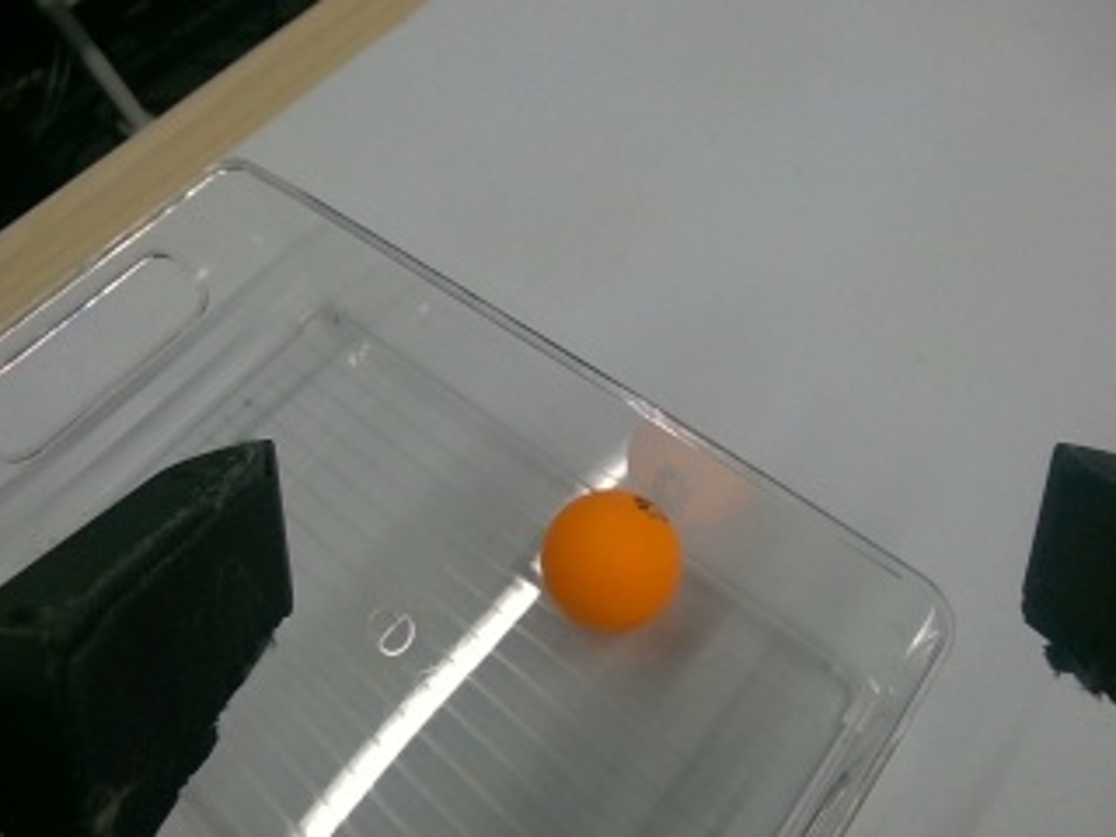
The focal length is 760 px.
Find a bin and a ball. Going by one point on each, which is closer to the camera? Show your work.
Bin: at (74, 357), depth ≈ 25.2 cm
Ball: at (608, 563), depth ≈ 20.4 cm
Compare the depths: 20.4 < 25.2
Closer: ball
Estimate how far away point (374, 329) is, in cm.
31.1
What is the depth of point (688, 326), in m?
0.29
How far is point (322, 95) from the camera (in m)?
0.40
